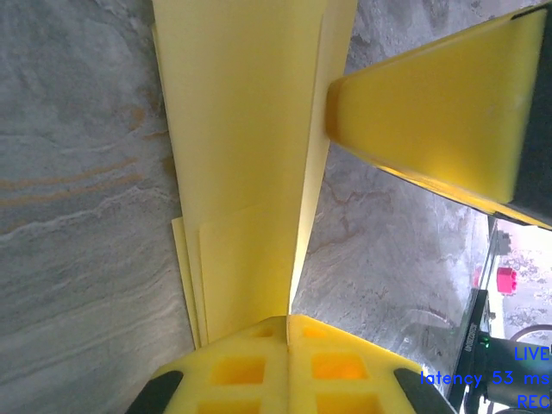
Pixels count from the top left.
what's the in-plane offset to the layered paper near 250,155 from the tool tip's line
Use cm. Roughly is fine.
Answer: left 1 centimeter; up 4 centimeters
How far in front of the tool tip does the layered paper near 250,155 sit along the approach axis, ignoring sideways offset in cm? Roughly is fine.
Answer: about 2 centimeters
